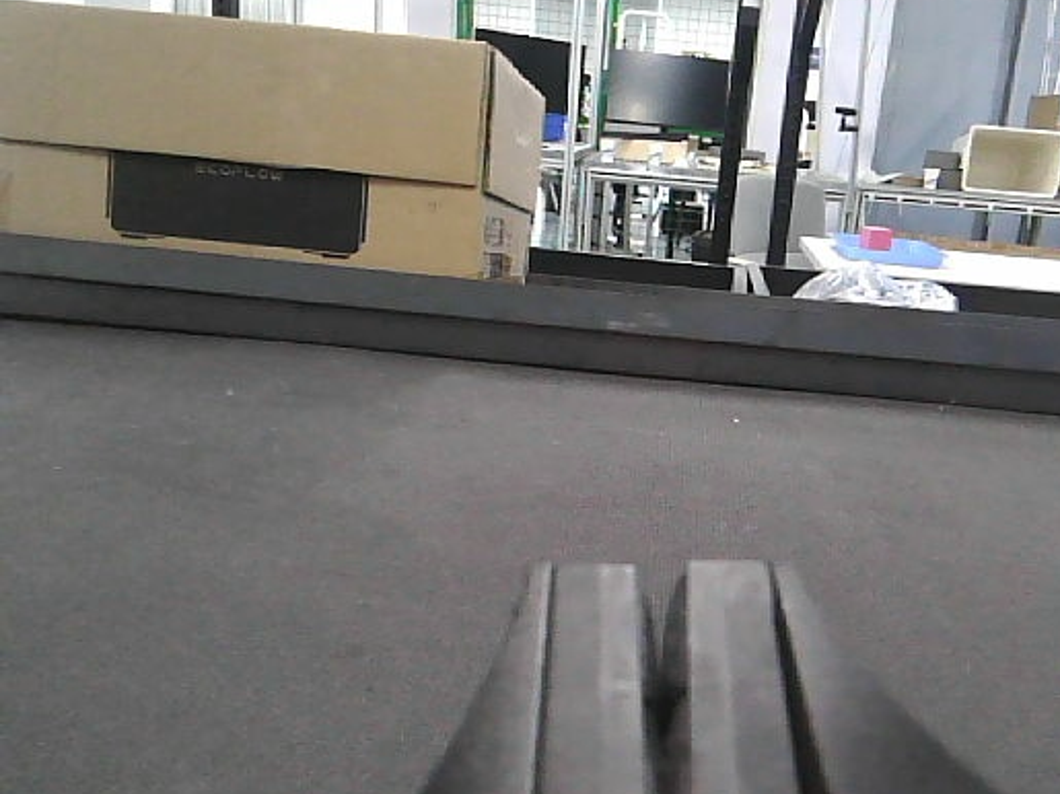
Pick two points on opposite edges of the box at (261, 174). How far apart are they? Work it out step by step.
True size ≈ 21.1 cm
Edge pixels: (253, 256), (276, 25)
Size in pixels = √((276 - 253)² + (256 - 25)²) = 232 px
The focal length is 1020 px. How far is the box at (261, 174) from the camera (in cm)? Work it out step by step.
Distance from the camera = focal length · true size / size in pixels = 1020 · 21.1 / 232 = 92.8 cm
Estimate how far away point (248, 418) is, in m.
0.736
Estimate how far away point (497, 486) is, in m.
0.652
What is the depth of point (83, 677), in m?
0.414
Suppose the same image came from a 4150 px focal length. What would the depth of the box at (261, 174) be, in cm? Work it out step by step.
Distance from the camera = focal length · true size / size in pixels = 4150 · 21.1 / 232 = 377.4 cm
